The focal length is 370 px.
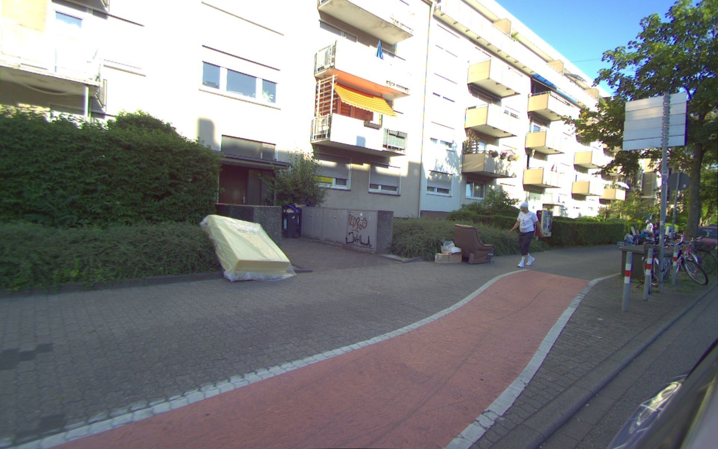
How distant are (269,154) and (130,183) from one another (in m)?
7.24

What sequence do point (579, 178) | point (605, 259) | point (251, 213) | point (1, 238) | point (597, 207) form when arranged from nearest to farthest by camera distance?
point (1, 238) → point (251, 213) → point (605, 259) → point (579, 178) → point (597, 207)

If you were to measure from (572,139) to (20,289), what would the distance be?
39.8 meters

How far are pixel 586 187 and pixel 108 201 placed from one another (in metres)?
38.2

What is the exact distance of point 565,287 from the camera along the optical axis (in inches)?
282

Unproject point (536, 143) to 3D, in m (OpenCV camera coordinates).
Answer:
(13.80, -5.59, 28.09)

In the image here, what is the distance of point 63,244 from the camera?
5.34 meters

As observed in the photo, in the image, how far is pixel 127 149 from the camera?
7455 millimetres

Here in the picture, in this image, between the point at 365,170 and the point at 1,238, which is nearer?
the point at 1,238

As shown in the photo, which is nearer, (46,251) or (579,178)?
(46,251)

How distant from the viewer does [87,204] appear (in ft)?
23.2

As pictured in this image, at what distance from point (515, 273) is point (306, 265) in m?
4.73

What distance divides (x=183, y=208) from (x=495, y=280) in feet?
22.4

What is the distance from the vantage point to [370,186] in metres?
18.4

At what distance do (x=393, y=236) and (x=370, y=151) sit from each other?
7.91 metres

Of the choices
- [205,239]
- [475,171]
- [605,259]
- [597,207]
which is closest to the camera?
[205,239]

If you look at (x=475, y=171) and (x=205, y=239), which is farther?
(x=475, y=171)

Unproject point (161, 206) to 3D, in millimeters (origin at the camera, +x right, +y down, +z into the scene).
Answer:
(-4096, -284, 7905)

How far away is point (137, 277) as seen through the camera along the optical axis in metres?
5.44

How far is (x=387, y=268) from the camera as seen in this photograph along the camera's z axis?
8.21 m

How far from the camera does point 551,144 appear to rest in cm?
2867

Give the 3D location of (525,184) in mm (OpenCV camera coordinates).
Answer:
(13321, -2670, 28940)

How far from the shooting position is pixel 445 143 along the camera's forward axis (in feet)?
75.0
